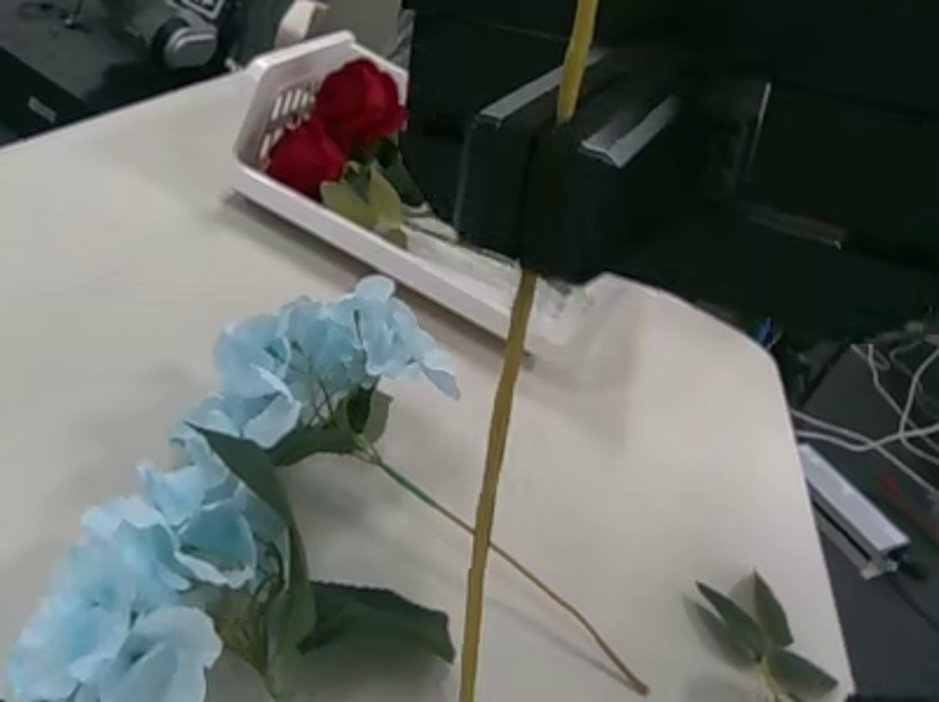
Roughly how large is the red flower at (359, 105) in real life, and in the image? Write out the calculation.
Actual size ≈ 8.2 cm
Endpoints: (328, 135), (390, 77)
Size in pixels = √((390 - 328)² + (135 - 77)²) = 85 px
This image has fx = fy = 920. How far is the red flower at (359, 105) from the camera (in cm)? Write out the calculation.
Depth = focal length · actual size / size in pixels = 920 · 8.2 / 85 = 88.8 cm
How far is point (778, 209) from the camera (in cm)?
17.3
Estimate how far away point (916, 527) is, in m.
2.635
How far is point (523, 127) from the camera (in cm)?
12.8
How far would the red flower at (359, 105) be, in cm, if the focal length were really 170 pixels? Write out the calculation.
Depth = focal length · actual size / size in pixels = 170 · 8.2 / 85 = 16.4 cm
